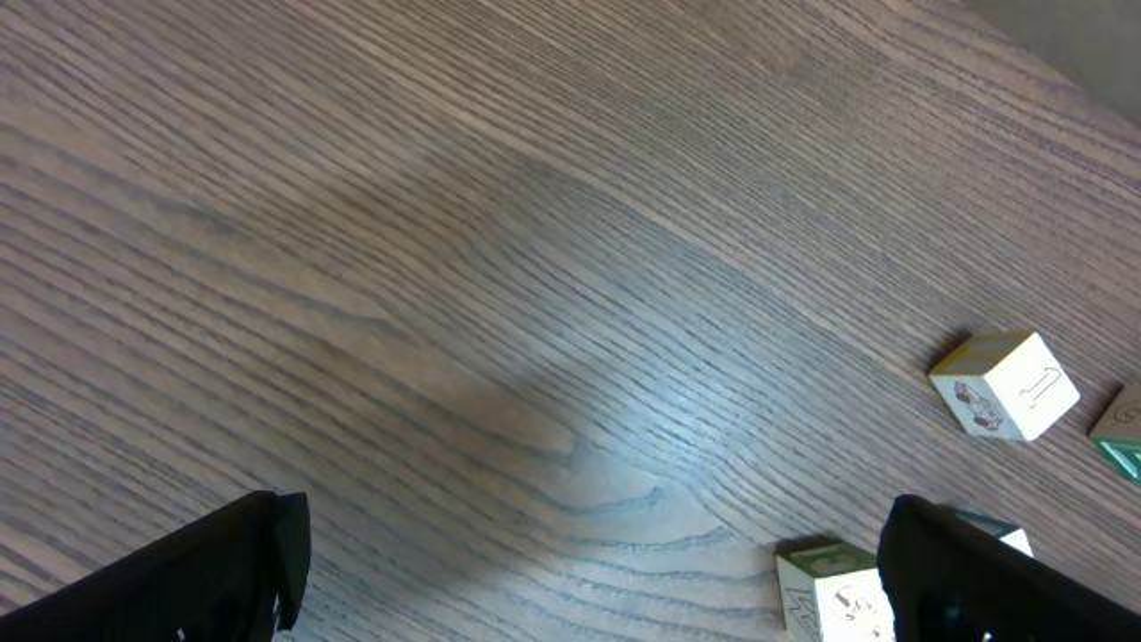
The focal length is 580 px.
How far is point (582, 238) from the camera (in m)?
0.226
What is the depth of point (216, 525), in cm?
7.8
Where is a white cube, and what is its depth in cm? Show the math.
Location: (1008, 391)
Edges: (972, 339), (1039, 436)
Size in the image = √((1039 − 972)² + (436 − 339)²) = 118 px
True size ≈ 4.3 cm
Distance from the camera = focal length × true size ÷ size in the image = 580 × 4.3 ÷ 118 = 21.1 cm
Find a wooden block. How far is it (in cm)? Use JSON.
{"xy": [838, 607], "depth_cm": 19.6}
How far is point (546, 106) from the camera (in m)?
0.230
